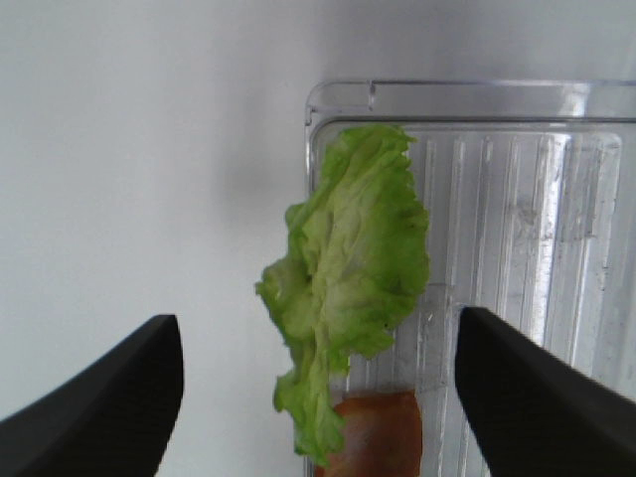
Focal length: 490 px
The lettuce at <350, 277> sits 2.8 inches from the gripper's fingertips.
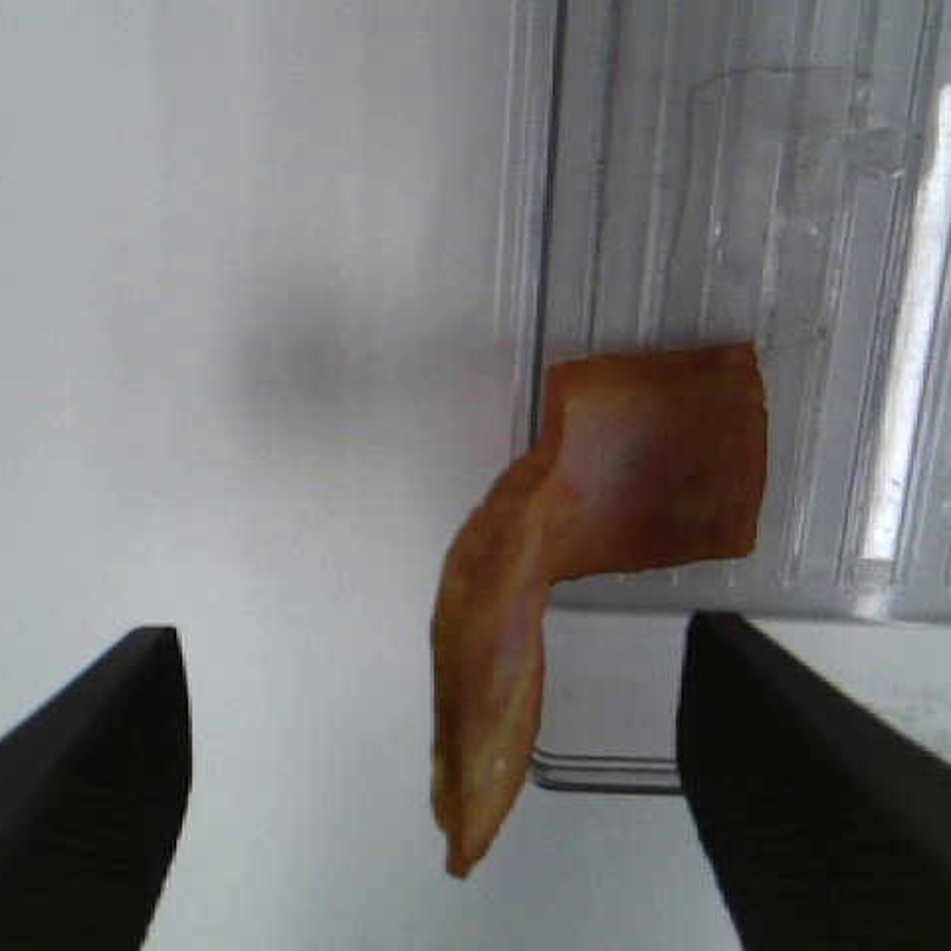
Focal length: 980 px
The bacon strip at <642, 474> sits 3.2 inches from the gripper's fingertips.
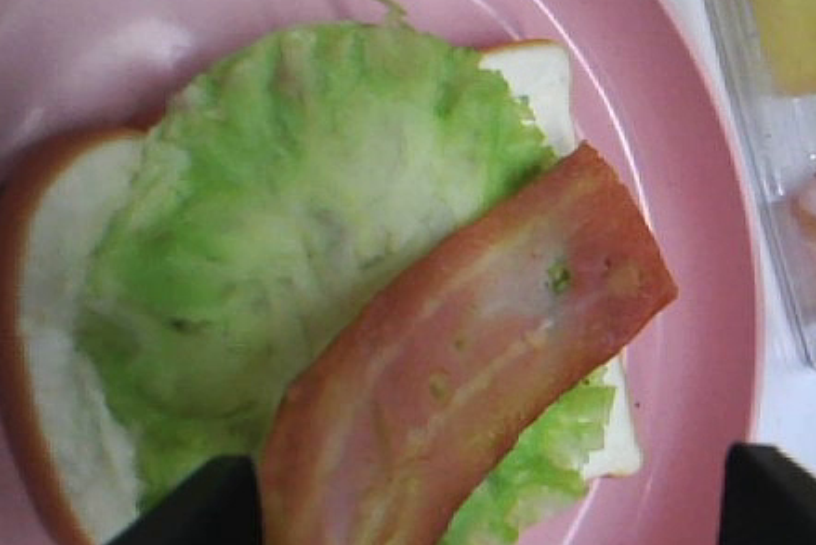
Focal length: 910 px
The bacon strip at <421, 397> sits 2.0 inches from the gripper's fingertips.
